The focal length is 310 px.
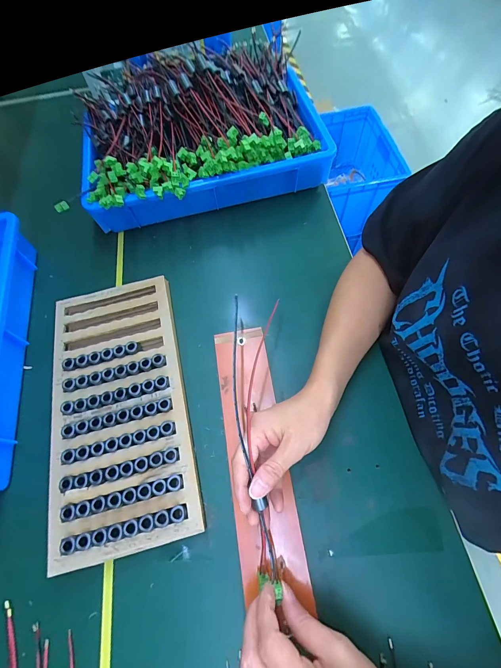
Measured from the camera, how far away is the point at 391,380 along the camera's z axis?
16.05 inches

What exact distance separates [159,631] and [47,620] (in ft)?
0.404

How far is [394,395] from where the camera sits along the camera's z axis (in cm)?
40.0

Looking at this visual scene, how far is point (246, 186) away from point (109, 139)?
24.4cm

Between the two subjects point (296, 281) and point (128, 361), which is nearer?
point (128, 361)

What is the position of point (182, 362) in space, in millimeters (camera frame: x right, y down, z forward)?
(-95, 41, 433)

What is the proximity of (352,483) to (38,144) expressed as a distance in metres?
0.767

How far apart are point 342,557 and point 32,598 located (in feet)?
1.134

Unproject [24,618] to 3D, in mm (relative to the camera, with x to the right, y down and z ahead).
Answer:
(-245, 308, 332)

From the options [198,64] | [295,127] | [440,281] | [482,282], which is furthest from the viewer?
[295,127]

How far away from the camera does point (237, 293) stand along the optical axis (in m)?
0.502

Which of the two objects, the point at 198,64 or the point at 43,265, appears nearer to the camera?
the point at 198,64

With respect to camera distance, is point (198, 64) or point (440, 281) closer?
point (440, 281)

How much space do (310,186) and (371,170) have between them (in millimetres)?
757

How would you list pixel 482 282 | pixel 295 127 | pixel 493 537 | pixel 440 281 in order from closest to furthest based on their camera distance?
pixel 482 282 → pixel 440 281 → pixel 493 537 → pixel 295 127

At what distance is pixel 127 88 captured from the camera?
0.526 meters

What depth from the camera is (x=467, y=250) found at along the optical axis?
26.3 centimetres

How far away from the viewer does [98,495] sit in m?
0.354

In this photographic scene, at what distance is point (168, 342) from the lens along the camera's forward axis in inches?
17.06

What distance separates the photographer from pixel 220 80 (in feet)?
1.441

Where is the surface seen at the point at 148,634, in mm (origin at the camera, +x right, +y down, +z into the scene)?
(-107, 315, 321)

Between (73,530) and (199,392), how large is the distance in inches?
8.11

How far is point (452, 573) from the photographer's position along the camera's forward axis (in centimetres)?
32.5
